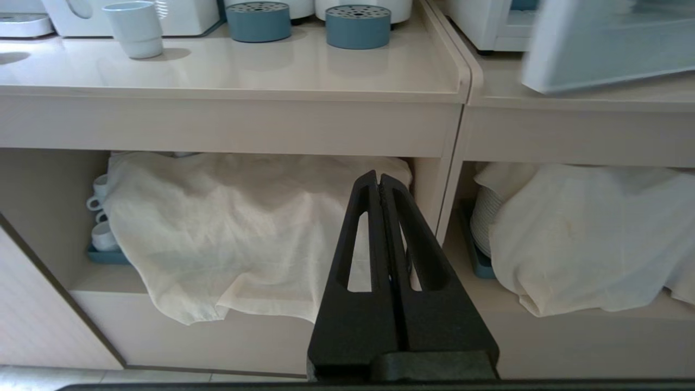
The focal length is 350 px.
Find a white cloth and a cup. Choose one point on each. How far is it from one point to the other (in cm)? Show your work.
White cloth: at (225, 219), depth ~ 77.0 cm
Cup: at (133, 19), depth ~ 54.5 cm
Offset in the image plane ~ 33.0 cm
Depth offset = 77.0 - 54.5 = 22.5 cm
Straight-line distance = sqrt(offset in the image plane**2 + depth offset**2) = sqrt(33.0**2 + 22.5**2) = 39.9 cm
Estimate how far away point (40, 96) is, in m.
0.50
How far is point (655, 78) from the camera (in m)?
0.51
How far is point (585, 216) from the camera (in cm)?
70.5
